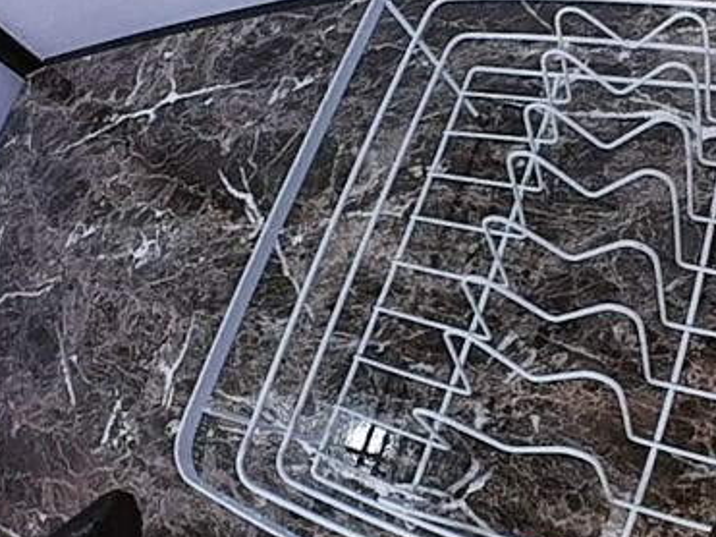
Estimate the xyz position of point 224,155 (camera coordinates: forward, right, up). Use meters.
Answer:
(0.532, -0.110, 0.091)

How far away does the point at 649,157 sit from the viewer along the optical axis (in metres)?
0.35

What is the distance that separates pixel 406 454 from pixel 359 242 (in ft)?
0.47

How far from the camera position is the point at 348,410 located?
0.39 metres

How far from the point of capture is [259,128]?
52.3cm

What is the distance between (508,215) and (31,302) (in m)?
0.47

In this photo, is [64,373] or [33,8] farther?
[33,8]

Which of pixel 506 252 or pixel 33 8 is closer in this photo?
pixel 506 252

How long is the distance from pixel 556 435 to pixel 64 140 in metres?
0.60

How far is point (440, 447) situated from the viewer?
35.0 cm

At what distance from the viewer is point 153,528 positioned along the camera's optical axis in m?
0.43

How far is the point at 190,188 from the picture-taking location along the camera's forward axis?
0.54 metres

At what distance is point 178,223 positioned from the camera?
1.733ft

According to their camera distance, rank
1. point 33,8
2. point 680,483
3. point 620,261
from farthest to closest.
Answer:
1. point 33,8
2. point 620,261
3. point 680,483

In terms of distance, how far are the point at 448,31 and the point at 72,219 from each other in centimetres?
40.0

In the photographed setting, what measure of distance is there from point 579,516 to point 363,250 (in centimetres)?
21.7

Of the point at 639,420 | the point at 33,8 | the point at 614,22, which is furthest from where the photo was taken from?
the point at 33,8

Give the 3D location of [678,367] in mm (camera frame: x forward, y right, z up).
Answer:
(289, 152, -50)

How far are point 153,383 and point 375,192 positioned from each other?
0.22 meters

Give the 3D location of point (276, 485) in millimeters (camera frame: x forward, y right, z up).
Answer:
(396, -52, -135)

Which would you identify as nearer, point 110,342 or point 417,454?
point 417,454

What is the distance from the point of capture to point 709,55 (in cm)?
35.5

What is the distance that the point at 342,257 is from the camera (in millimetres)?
436
